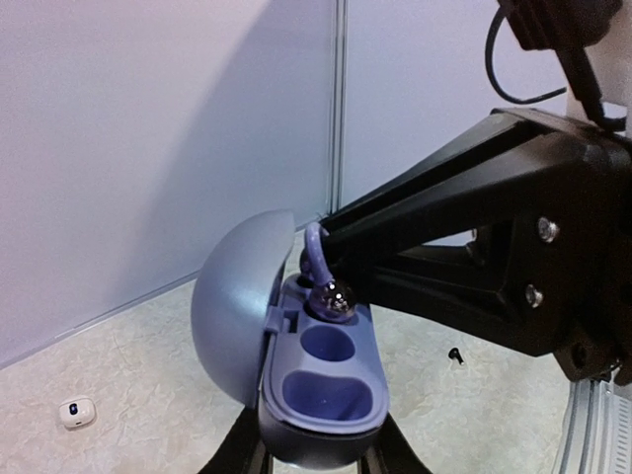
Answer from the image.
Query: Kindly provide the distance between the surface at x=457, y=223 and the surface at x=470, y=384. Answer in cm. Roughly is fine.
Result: 45cm
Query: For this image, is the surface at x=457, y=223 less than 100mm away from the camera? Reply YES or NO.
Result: YES
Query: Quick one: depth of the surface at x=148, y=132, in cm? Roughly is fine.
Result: 54cm
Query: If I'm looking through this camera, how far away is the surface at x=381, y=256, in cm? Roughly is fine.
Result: 9cm
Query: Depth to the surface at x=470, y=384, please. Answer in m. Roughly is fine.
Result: 0.42m
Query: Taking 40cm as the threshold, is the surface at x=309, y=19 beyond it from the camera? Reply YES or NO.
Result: YES
